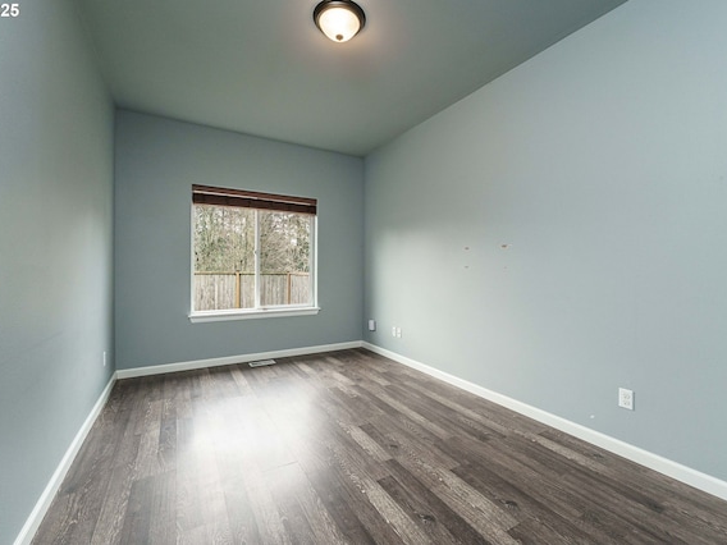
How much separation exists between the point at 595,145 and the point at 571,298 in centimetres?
104

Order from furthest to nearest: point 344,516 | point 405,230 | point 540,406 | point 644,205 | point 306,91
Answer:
point 405,230
point 306,91
point 540,406
point 644,205
point 344,516

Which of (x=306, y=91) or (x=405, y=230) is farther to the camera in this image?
(x=405, y=230)

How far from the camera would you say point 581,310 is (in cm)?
227

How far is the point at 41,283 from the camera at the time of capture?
164 cm

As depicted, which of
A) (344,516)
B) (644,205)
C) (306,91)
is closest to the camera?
(344,516)

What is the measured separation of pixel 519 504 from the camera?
5.35ft

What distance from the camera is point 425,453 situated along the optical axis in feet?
6.86

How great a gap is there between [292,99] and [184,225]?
5.96 ft

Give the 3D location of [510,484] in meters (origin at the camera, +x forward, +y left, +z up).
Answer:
(1.79, -0.78, -1.13)

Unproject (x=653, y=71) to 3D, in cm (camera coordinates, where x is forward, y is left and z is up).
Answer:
(192, -168, 117)

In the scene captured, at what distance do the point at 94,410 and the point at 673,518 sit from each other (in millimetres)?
3586

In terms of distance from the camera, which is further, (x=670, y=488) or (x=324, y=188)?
(x=324, y=188)

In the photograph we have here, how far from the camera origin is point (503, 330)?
2.80 meters

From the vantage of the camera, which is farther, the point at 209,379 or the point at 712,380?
the point at 209,379

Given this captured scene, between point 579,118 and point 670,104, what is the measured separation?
1.63 feet

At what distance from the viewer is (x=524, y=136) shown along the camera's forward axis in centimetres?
264

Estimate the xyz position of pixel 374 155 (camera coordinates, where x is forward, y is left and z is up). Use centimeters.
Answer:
(461, -16, 160)

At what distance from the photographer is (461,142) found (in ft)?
10.6

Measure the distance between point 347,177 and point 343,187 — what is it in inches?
6.4

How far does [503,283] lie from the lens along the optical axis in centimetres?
281

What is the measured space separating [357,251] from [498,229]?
2333mm

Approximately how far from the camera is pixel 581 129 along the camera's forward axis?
2.27 metres
